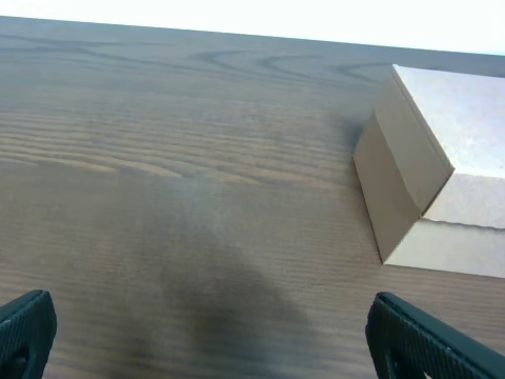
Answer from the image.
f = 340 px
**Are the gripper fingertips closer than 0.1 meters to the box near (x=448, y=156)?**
Nope.

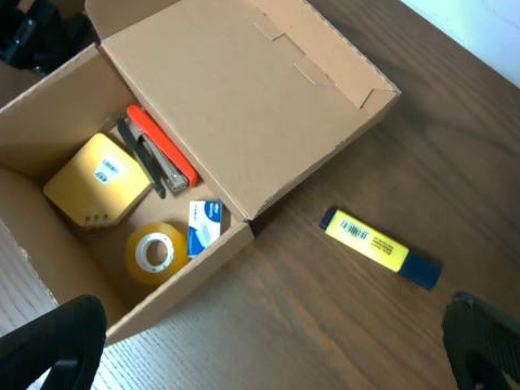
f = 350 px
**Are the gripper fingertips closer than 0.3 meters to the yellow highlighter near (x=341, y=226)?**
Yep.

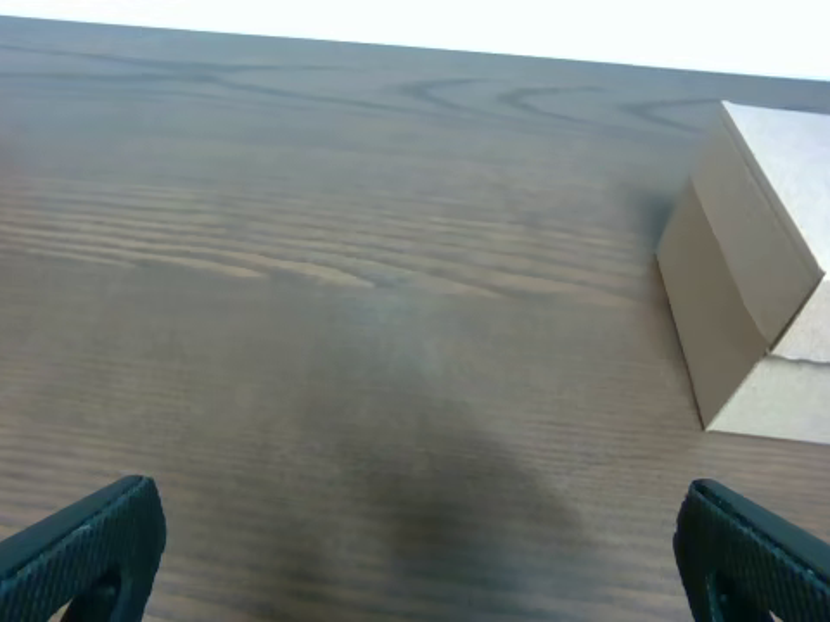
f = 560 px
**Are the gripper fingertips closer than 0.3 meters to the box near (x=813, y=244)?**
Yep.

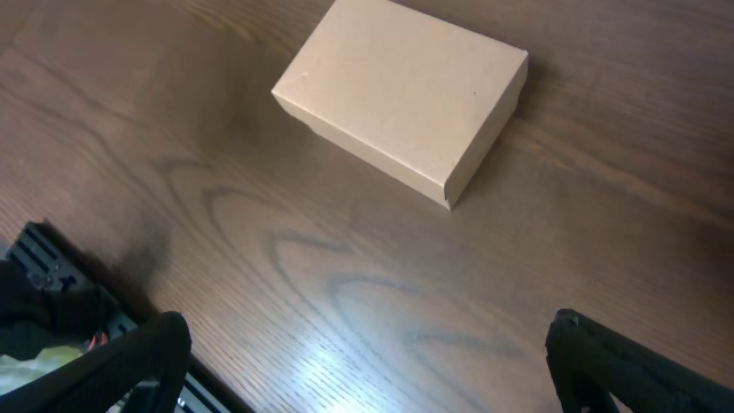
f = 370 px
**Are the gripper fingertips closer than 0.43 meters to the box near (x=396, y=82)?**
Yep.

